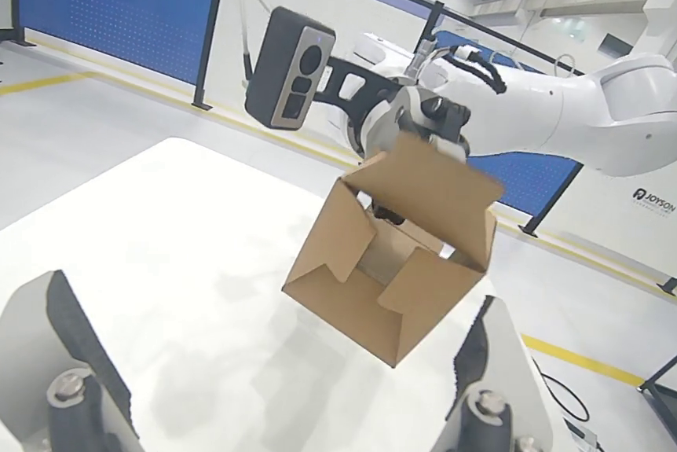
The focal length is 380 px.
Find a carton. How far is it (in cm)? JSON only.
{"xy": [379, 309], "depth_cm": 21.1}
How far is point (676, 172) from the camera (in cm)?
263.8
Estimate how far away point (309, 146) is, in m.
2.948
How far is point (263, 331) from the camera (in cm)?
34.2
